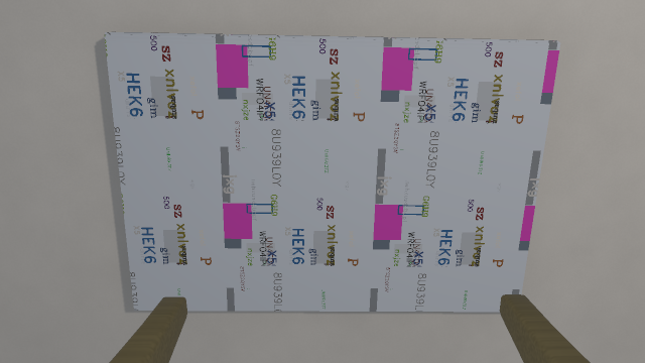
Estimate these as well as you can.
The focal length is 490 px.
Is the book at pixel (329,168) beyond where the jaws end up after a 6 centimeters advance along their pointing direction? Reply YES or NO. YES
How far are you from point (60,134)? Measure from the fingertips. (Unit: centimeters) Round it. Around 20 centimeters
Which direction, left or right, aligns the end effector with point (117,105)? Left
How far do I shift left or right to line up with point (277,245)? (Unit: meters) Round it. Left 0.03 meters
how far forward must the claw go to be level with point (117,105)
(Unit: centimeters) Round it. Around 14 centimeters
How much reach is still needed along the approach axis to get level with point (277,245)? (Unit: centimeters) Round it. Around 13 centimeters
